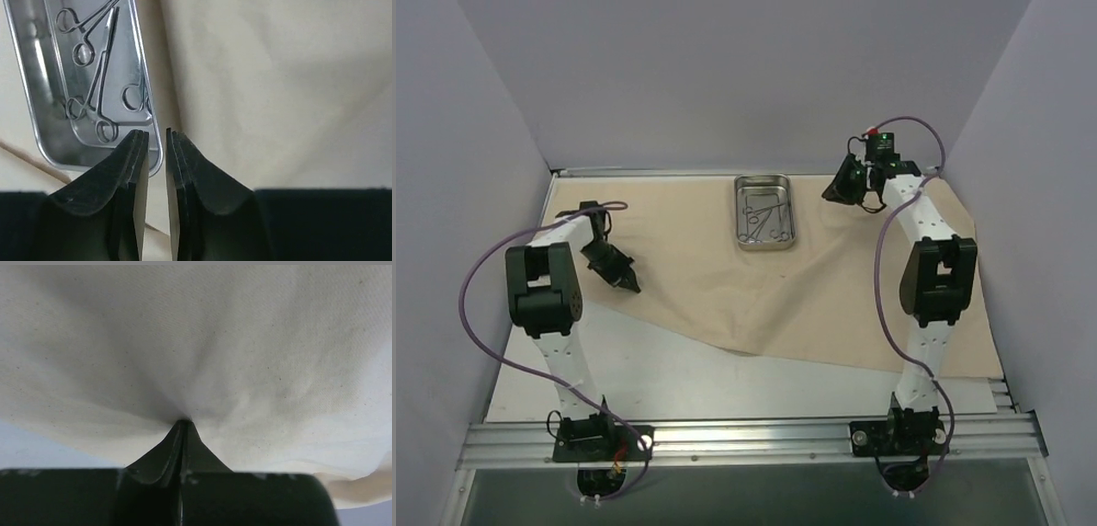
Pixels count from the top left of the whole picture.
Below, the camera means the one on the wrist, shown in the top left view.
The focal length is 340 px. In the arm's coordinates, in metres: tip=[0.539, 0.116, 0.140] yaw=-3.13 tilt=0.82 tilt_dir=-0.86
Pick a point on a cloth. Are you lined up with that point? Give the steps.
Cloth: at (297, 14)
Spot straight below the gripper: (251, 75)
Error right in the image ≈ 0.029 m
Error up in the image ≈ 0.047 m
Image right, in the arm's axes = (cos(yaw), sin(yaw)) = (cos(-3.13), sin(-3.13)) = (-1.000, -0.012)
Image up, in the arm's axes = (-sin(yaw), cos(yaw)) = (0.012, -1.000)
Move = error right × image right + error up × image up = 0.029 × (-1.000, -0.012) + 0.047 × (0.012, -1.000) = (-0.028, -0.047) m
Goal = tip + move = (0.539, 0.116) + (-0.028, -0.047) = (0.511, 0.069) m
Distance to move = √((-0.028)² + (-0.047)²) = 0.055 m
Lined up (within 0.02 m)? 0.055 ≥ 0.02, so no
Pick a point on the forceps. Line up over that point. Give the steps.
Forceps: at (100, 51)
Spot straight below the gripper: (251, 75)
Error right in the image ≈ -0.147 m
Error up in the image ≈ 0.004 m
Image right, in the arm's axes = (cos(yaw), sin(yaw)) = (cos(-3.13), sin(-3.13)) = (-1.000, -0.012)
Image up, in the arm's axes = (-sin(yaw), cos(yaw)) = (0.012, -1.000)
Move = error right × image right + error up × image up = -0.147 × (-1.000, -0.012) + 0.004 × (0.012, -1.000) = (0.147, -0.002) m
Goal = tip + move = (0.539, 0.116) + (0.147, -0.002) = (0.686, 0.114) m
Distance to move = √(0.147² + (-0.002)²) = 0.147 m
Lined up already (within 0.02 m)? 0.147 ≥ 0.02, so no
